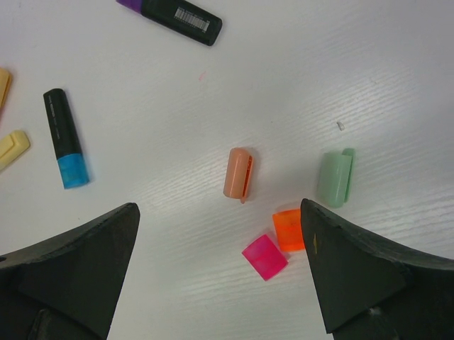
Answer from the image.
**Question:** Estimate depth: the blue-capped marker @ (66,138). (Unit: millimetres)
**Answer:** 284 millimeters

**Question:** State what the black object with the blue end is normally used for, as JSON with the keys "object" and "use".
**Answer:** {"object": "marker", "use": "writing or drawing"}

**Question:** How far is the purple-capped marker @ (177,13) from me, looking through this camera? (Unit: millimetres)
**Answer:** 236 millimeters

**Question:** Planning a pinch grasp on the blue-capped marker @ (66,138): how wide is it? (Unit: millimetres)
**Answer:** 25 millimeters

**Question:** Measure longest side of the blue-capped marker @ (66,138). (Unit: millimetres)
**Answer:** 104 millimeters

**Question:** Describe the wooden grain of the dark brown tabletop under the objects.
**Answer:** The surface is plain and whitish, not dark brown wood.

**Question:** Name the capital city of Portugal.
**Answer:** Lisbon

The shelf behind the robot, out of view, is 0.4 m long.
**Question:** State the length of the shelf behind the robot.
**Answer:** 0.4 m

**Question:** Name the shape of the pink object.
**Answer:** Cube-like, with a square face

